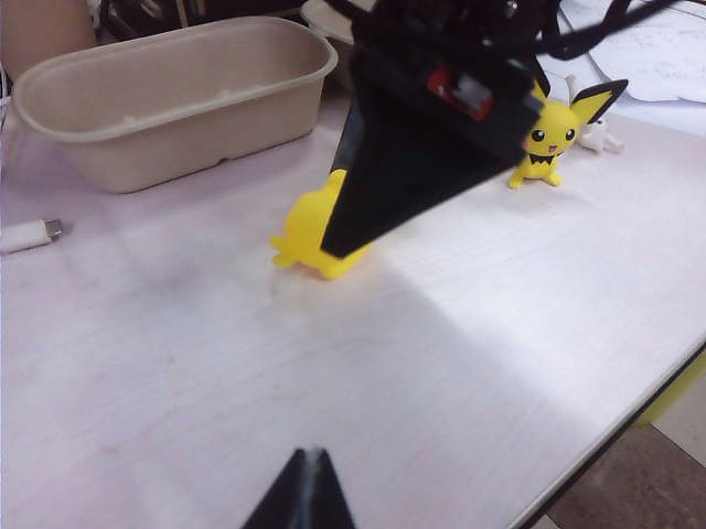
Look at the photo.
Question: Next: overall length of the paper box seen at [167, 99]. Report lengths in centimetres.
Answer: Somewhere around 15.4 centimetres.

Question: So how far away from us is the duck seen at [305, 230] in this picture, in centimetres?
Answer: About 22.9 centimetres from the camera.

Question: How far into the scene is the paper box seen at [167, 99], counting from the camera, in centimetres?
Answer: It's roughly 35.0 centimetres from the lens.

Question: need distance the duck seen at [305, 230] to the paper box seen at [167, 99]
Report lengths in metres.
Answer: roughly 0.191 metres

